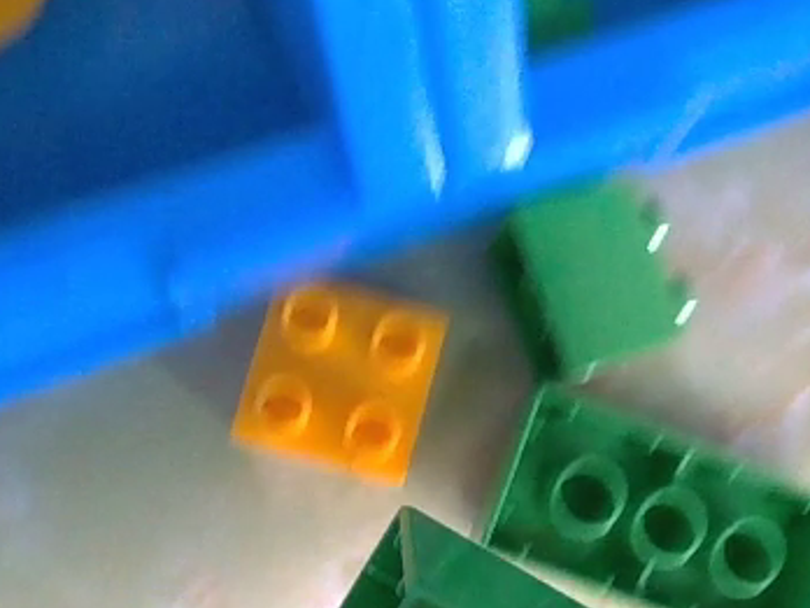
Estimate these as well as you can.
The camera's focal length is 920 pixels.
If the image were mistakenly rotated 180 degrees, which side of centre would the green studded plastic brick seen at (x=597, y=299) land on, left or right?

Left.

Pulling the green plastic block seen at (x=617, y=502) to centre it in the picture: is the leading edge its left or right side?

Left.

If every pixel's x is replaced by image width minus x, does the green studded plastic brick seen at (x=597, y=299) then sit to the right or left of the orange brick seen at (x=347, y=357)?

Left.

Would moving the orange brick seen at (x=347, y=357) a bit to the right, as the camera sees it, bring it sideways closer to the green plastic block seen at (x=617, y=502)?

Yes.

